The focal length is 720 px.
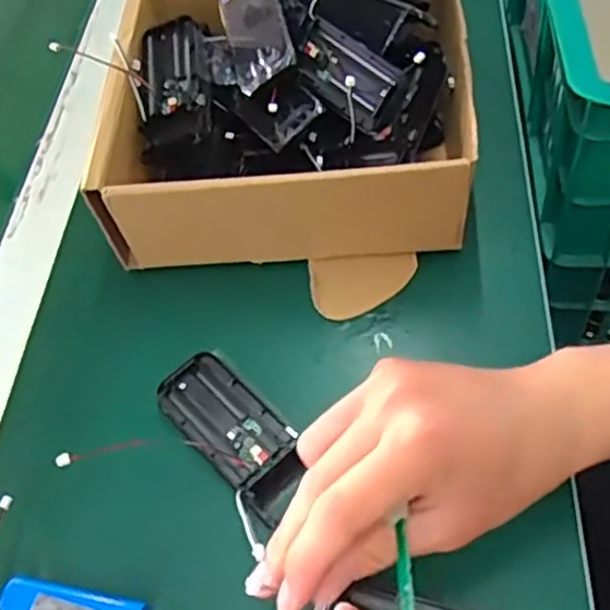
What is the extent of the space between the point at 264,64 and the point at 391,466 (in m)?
0.268

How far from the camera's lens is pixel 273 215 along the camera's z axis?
39.2cm

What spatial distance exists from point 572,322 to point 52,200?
40.6cm

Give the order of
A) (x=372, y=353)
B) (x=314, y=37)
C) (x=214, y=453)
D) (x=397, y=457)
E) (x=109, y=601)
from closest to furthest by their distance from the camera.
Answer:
1. (x=397, y=457)
2. (x=109, y=601)
3. (x=214, y=453)
4. (x=372, y=353)
5. (x=314, y=37)

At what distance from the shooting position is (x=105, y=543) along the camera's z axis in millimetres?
344

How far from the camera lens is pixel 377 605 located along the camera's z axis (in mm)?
306

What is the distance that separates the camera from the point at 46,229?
0.465 meters

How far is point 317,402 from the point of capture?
1.225 feet

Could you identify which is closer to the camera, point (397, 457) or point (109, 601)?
point (397, 457)

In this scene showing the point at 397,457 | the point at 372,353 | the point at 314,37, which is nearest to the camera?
the point at 397,457

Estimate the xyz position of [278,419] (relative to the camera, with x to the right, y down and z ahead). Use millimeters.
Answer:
(-13, 58, 365)

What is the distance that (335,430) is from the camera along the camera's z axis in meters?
0.299

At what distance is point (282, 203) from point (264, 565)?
0.611 feet

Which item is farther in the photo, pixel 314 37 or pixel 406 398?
pixel 314 37

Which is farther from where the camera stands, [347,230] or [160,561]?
[347,230]

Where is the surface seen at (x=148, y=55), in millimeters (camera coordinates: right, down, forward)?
(-101, -162, 465)

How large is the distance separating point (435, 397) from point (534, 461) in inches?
1.96

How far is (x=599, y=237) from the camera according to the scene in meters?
0.510

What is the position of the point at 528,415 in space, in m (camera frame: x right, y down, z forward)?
(0.089, 0.044, 0.286)

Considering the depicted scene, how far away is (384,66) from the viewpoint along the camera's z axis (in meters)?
0.410

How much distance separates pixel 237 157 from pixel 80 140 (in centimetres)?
13.1

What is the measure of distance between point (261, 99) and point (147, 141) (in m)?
0.074

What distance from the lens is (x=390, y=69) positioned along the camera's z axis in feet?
1.340
